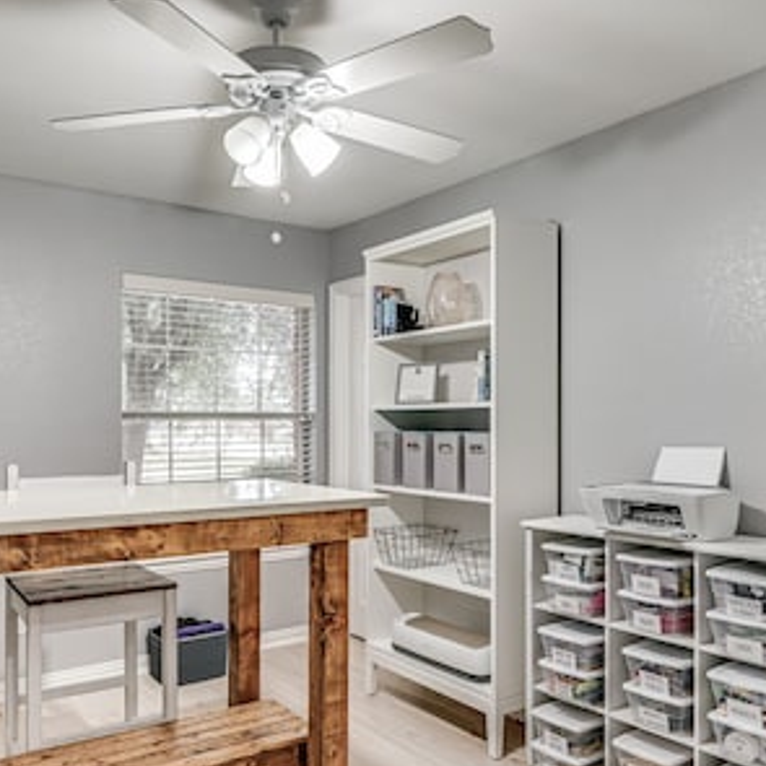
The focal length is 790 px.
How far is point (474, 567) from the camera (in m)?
3.561
